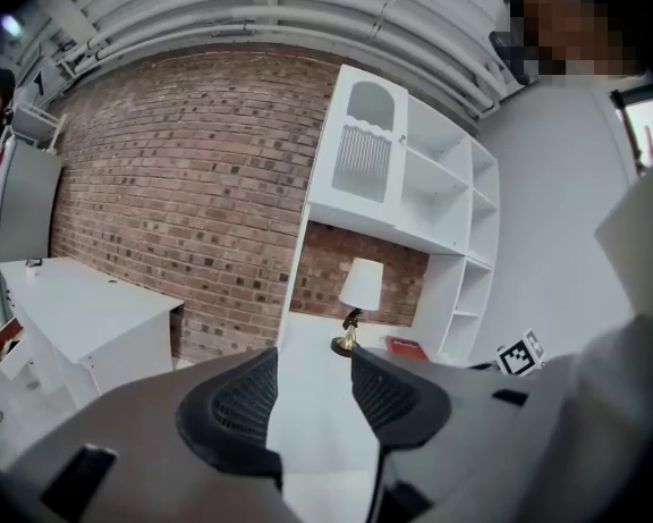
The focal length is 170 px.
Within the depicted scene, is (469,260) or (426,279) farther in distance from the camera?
(426,279)

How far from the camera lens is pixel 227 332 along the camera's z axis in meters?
0.765

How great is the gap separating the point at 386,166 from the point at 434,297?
65.6 cm

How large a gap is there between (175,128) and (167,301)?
96.3 cm

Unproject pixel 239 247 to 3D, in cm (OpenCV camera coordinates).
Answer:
(-40.9, -6.6, 75.0)

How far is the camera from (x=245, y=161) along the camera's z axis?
721mm

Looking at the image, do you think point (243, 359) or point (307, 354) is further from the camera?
point (307, 354)

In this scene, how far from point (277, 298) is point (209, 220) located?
1.676 ft

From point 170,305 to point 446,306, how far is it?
1.288 metres

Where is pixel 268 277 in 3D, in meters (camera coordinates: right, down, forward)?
(-0.280, 0.077, 0.790)

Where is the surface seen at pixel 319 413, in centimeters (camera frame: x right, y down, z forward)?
(-1.1, 35.8, 32.4)

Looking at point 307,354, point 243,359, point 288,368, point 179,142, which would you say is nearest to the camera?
point 243,359

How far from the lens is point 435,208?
33.12 inches

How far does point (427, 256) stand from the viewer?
963 millimetres

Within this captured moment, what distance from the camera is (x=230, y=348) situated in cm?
77.4

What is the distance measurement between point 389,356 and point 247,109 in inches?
45.75

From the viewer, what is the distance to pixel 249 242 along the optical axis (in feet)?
2.489

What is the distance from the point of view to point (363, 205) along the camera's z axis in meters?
0.516

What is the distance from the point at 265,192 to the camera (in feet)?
2.478

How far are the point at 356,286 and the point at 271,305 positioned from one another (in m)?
0.447

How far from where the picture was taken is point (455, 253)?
0.680 metres

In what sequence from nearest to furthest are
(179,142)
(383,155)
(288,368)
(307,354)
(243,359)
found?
(243,359) < (288,368) < (383,155) < (307,354) < (179,142)

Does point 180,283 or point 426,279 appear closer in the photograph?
point 180,283
